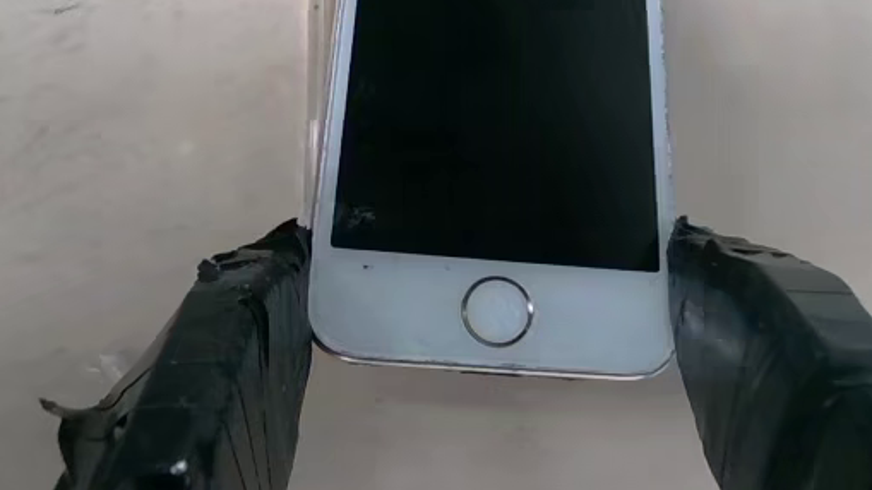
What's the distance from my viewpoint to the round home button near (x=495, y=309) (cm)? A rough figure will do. ~10 cm
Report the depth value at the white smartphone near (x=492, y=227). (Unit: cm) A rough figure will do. ~10 cm
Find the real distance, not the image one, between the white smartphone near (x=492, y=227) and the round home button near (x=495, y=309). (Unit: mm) ~12 mm
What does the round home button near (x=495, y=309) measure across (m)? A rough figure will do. ~0.01 m
